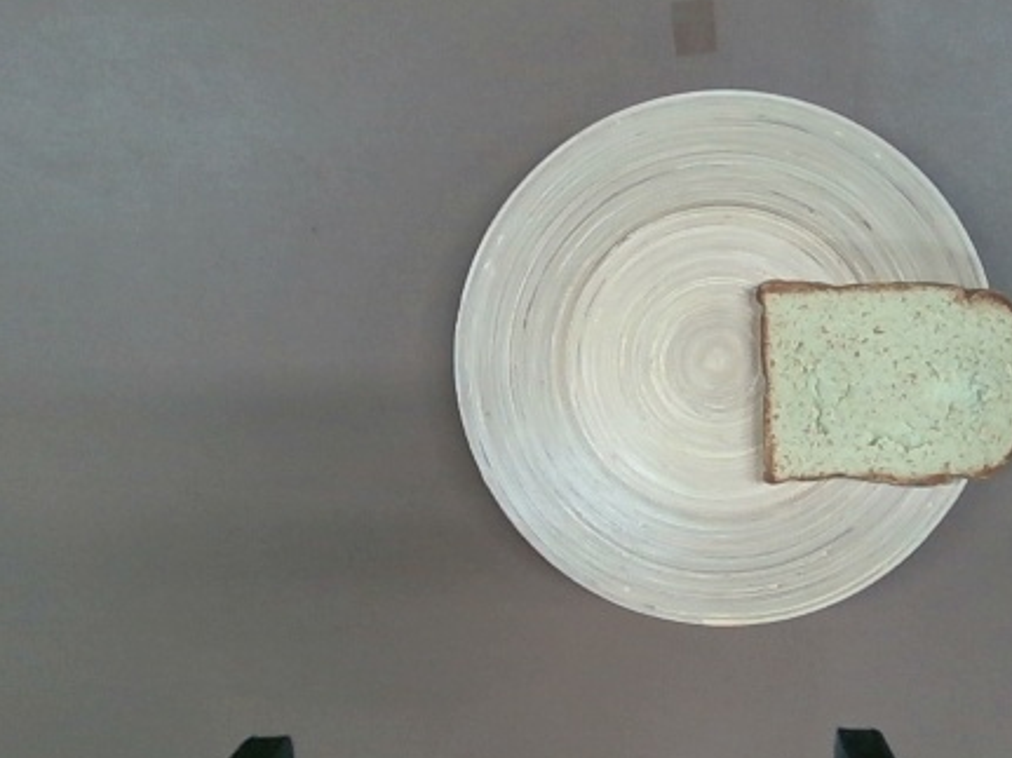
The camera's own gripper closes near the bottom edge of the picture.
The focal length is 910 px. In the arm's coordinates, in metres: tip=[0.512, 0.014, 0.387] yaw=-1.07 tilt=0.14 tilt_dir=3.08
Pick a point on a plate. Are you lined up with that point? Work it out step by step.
Plate: at (606, 355)
Spot straight below the gripper: (656, 379)
Gap right in the image ≈ -0.029 m
Gap up in the image ≈ 0.015 m
Image right, in the arm's axes = (cos(yaw), sin(yaw)) = (cos(-1.07), sin(-1.07)) = (0.480, -0.877)
Image up, in the arm's axes = (-sin(yaw), cos(yaw)) = (0.877, 0.480)
Move = gap right × image right + gap up × image up = -0.029 × (0.480, -0.877) + 0.015 × (0.877, 0.480) = (-0.001, 0.033) m
Target = tip + move = (0.512, 0.014) + (-0.001, 0.033) = (0.511, 0.047) m
Distance to move = √((-0.001)² + 0.033²) = 0.033 m
Lined up (within 0.02 m)? 0.033 ≥ 0.02, so no
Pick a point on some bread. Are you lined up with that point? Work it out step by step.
Bread: at (898, 383)
Spot straight below the gripper: (656, 379)
Gap right in the image ≈ 0.134 m
Gap up in the image ≈ 0.003 m
Image right, in the arm's axes = (cos(yaw), sin(yaw)) = (cos(-1.07), sin(-1.07)) = (0.480, -0.877)
Image up, in the arm's axes = (-sin(yaw), cos(yaw)) = (0.877, 0.480)
Move = gap right × image right + gap up × image up = 0.134 × (0.480, -0.877) + 0.003 × (0.877, 0.480) = (0.067, -0.116) m
Target = tip + move = (0.512, 0.014) + (0.067, -0.116) = (0.579, -0.102) m
Distance to move = √(0.067² + (-0.116)²) = 0.134 m
Lined up (within 0.02 m)? 0.134 ≥ 0.02, so no
